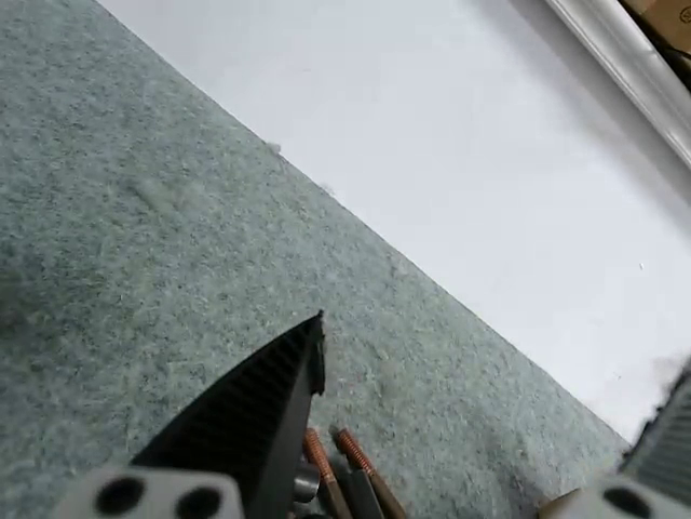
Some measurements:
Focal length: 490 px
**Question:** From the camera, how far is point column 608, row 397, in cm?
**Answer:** Around 58.0 cm

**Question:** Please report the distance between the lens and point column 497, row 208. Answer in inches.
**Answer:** Around 18.2 in

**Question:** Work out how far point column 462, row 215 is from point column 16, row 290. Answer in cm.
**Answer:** Around 36.9 cm

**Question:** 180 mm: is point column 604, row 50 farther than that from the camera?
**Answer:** Yes

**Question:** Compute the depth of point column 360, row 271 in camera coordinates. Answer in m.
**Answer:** Around 0.417 m

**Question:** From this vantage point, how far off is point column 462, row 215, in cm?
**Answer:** Around 47.0 cm

